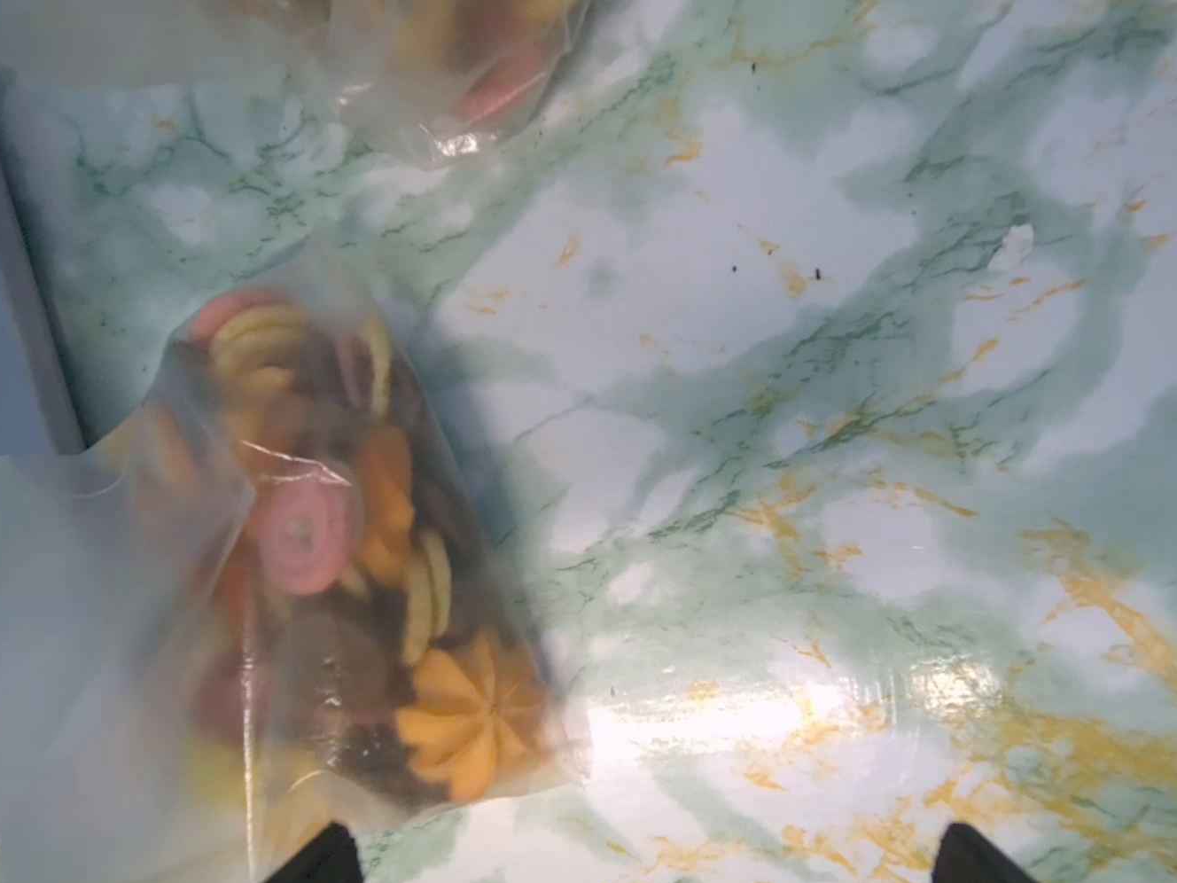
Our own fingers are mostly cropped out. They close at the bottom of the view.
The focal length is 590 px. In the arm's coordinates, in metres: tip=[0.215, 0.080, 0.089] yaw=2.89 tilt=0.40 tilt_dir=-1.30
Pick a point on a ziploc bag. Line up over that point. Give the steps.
Ziploc bag: pixel (429, 75)
Spot straight below the gripper: (690, 674)
Error right in the picture ≈ -0.075 m
Error up in the picture ≈ 0.155 m
Picture right, in the arm's axes = (cos(yaw), sin(yaw)) = (cos(2.89), sin(2.89)) = (-0.969, 0.249)
Picture up, in the arm's axes = (-sin(yaw), cos(yaw)) = (-0.249, -0.969)
Move = error right × picture right + error up × picture up = -0.075 × (-0.969, 0.249) + 0.155 × (-0.249, -0.969) = (0.034, -0.169) m
Target = tip + move = (0.215, 0.080) + (0.034, -0.169) = (0.249, -0.089) m
Length of the move = √(0.034² + (-0.169)²) = 0.172 m
Lined up already (within 0.02 m)? 0.172 ≥ 0.02, so no
